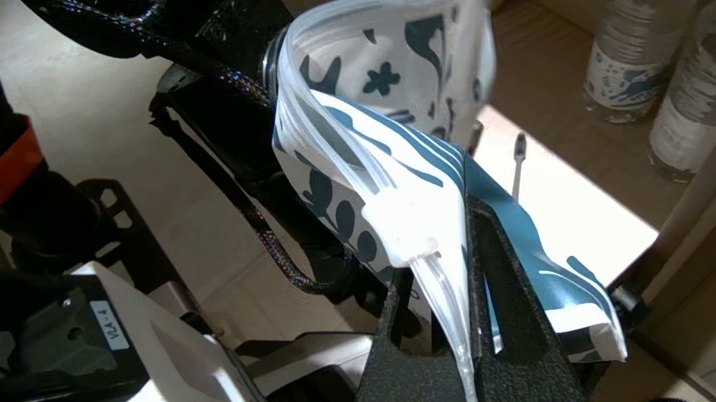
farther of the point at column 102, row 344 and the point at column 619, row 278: point at column 619, row 278
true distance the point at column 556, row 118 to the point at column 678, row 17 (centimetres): 14.4
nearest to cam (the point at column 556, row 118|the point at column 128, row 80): point at column 556, row 118
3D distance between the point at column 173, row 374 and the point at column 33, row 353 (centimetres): 7.9
